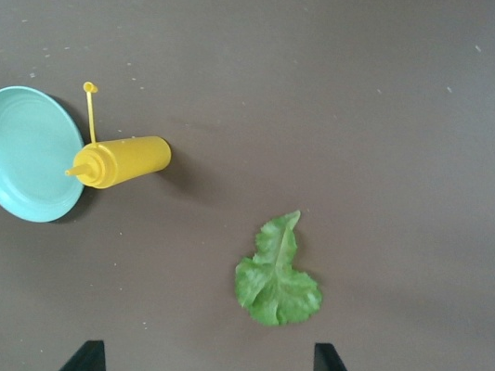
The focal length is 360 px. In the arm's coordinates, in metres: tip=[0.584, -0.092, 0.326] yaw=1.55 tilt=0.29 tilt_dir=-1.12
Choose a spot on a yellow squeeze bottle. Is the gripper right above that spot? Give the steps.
Yellow squeeze bottle: pixel (105, 163)
Going straight down, the gripper lands at: (290, 206)
Gap right in the image ≈ -0.169 m
Gap up in the image ≈ 0.066 m
Image right, in the arm's axes = (cos(yaw), sin(yaw)) = (cos(1.55), sin(1.55)) = (0.021, 1.000)
Image up, in the arm's axes = (-sin(yaw), cos(yaw)) = (-1.000, 0.021)
Move = gap right × image right + gap up × image up = -0.169 × (0.021, 1.000) + 0.066 × (-1.000, 0.021) = (-0.070, -0.168) m
Goal = tip + move = (0.584, -0.092) + (-0.070, -0.168) = (0.514, -0.260) m
Length of the move = √((-0.070)² + (-0.168)²) = 0.182 m
Lined up (within 0.02 m)? 0.182 ≥ 0.02, so no
